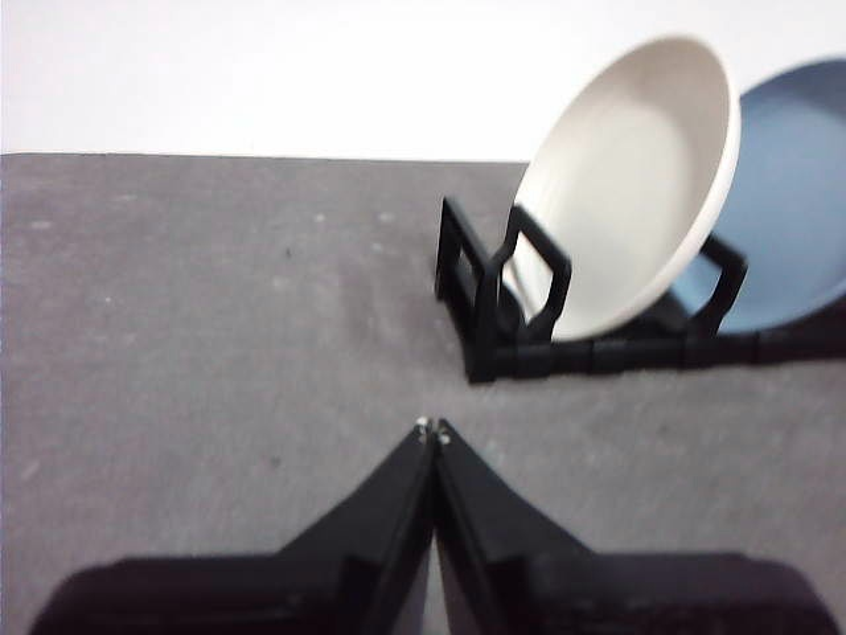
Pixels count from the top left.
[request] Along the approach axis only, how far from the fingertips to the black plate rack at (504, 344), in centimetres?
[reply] 23.5 cm
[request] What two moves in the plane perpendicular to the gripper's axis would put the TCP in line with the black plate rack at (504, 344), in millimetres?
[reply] 45 mm to the right and 77 mm down
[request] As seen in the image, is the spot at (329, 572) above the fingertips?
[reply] no
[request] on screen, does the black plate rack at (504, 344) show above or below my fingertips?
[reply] above
